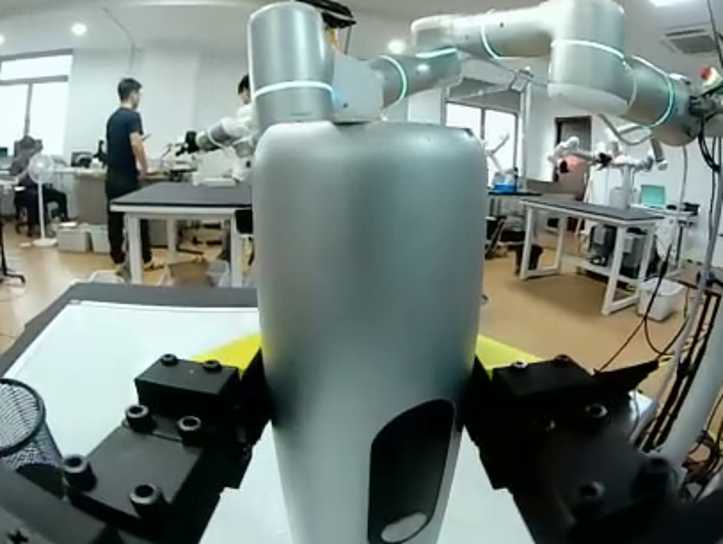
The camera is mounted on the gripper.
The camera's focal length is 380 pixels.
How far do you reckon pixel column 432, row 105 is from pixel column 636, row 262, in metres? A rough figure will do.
Just about 3.51 m.
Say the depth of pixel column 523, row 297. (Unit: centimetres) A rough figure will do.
Roughly 288 cm from the viewpoint.
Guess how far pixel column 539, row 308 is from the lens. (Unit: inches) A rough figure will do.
Depth: 104 in.
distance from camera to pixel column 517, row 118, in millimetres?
Maybe 5073 mm.
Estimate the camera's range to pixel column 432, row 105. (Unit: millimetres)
Depth: 4895 mm.
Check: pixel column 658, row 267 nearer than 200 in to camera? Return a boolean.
true
